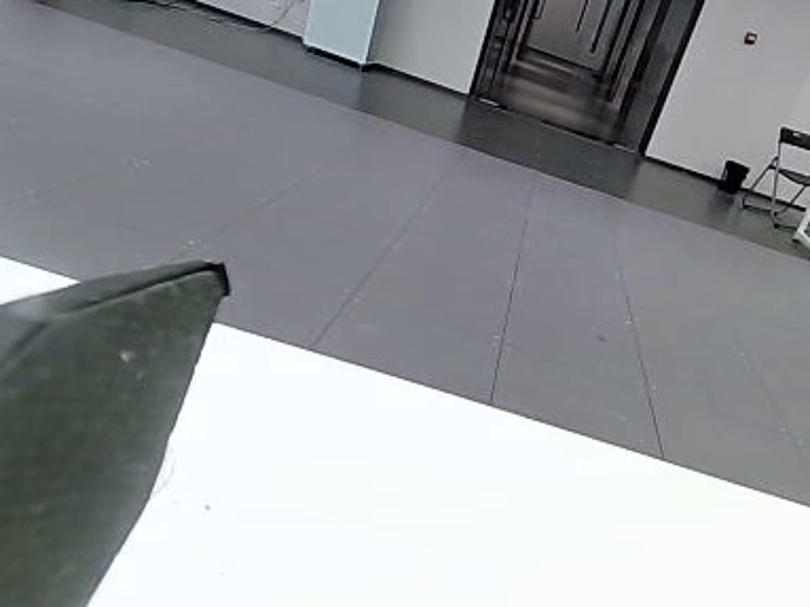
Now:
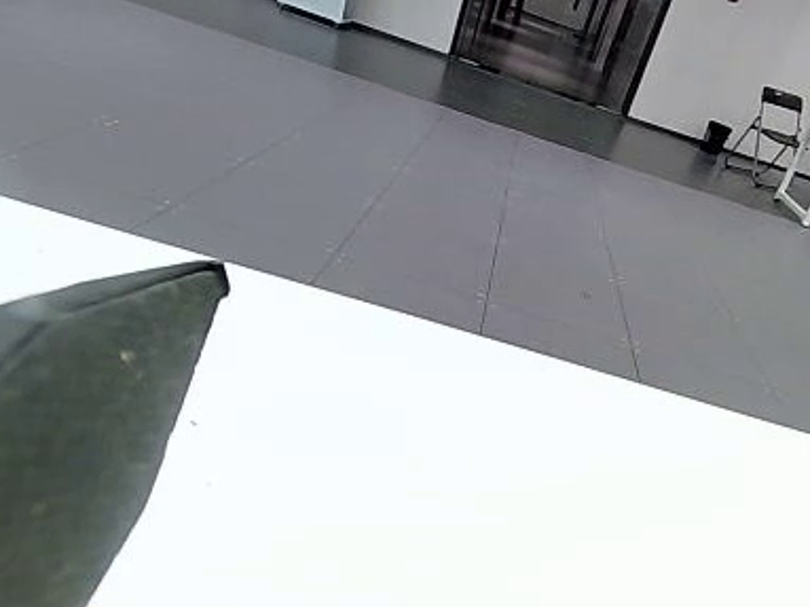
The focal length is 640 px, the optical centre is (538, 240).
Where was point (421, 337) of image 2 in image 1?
[436, 409]
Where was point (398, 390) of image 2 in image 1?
[411, 468]
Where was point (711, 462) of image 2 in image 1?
[728, 545]
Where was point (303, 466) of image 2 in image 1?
[315, 554]
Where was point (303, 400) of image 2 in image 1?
[317, 481]
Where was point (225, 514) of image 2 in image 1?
out of view
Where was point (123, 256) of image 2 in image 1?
hidden
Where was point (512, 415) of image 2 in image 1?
[525, 495]
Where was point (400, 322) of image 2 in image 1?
[415, 393]
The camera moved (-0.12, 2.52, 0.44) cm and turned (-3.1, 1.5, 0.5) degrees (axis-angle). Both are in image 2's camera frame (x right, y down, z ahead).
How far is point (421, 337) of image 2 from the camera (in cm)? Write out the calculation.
Same point in image 1: (436, 409)
Lens distortion: small
Without the rotation = (436, 409) rotated by (3.1, -1.5, -0.5) degrees = (421, 374)
Disparity in y = 374 − 337 = 37 px
Pixels from centre = 374 − 240 = 134 px
Depth = (focal length × move down − pixels from centre × move ahead) ÷ disparity = (640 × 2.52 − 134 × 0.44) ÷ 37 = (1612.8 − 58.96) ÷ 37 = 1553.84 ÷ 37 = 42.0 cm
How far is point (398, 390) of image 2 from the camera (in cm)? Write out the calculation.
Same point in image 1: (411, 468)
Lens distortion: small
Without the rotation = (411, 468) rotated by (3.1, -1.5, -0.5) degrees = (398, 432)
Disparity in y = 432 − 390 = 42 px
Pixels from centre = 432 − 240 = 192 px
Depth = (focal length × move down − pixels from centre × move ahead) ÷ disparity = (640 × 2.52 − 192 × 0.44) ÷ 42 = (1612.8 − 84.48) ÷ 42 = 1528.32 ÷ 42 = 36.4 cm
